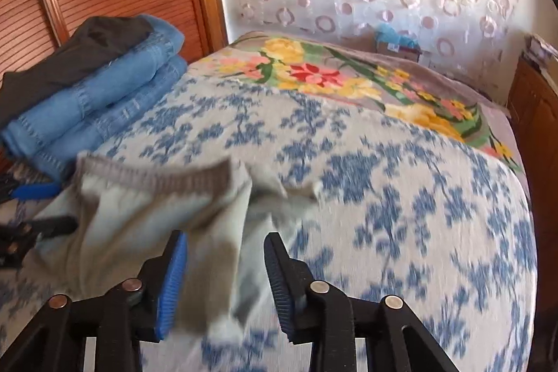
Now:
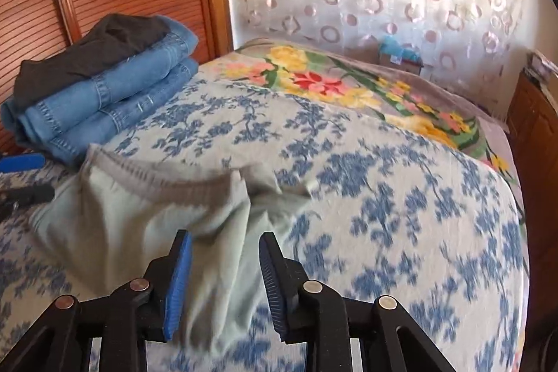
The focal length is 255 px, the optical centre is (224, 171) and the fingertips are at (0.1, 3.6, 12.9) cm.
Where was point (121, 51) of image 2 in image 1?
[101, 56]
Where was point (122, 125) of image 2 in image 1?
[107, 133]
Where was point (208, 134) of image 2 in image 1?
[198, 138]
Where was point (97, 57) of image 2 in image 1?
[77, 63]
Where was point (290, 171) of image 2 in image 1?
[287, 176]
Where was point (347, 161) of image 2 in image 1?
[349, 163]
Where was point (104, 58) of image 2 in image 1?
[84, 65]
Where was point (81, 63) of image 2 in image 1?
[61, 71]
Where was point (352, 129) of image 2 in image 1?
[353, 126]
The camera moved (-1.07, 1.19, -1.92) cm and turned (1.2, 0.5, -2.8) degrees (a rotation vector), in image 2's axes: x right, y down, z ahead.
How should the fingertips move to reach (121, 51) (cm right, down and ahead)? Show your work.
Same point in image 1: (101, 56)
Lens distortion: too large to triangulate
Depth by eye ≈ 27.0 cm
Right of the camera ≈ -12.7 cm
Down from the camera ≈ -14.8 cm
Offset = (right, down, depth) - fingertips = (-12.7, -14.8, 27.0) - (0.1, 3.6, 12.9) = (-12.8, -18.4, 14.1) cm
Between the fingers? no
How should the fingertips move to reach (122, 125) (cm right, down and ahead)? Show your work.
Same point in image 1: (107, 133)
Lens distortion: too large to triangulate
Depth by eye ≈ 30.3 cm
Right of the camera ≈ -13.0 cm
Down from the camera ≈ -5.9 cm
Offset = (right, down, depth) - fingertips = (-13.0, -5.9, 30.3) - (0.1, 3.6, 12.9) = (-13.1, -9.5, 17.4) cm
Between the fingers? no
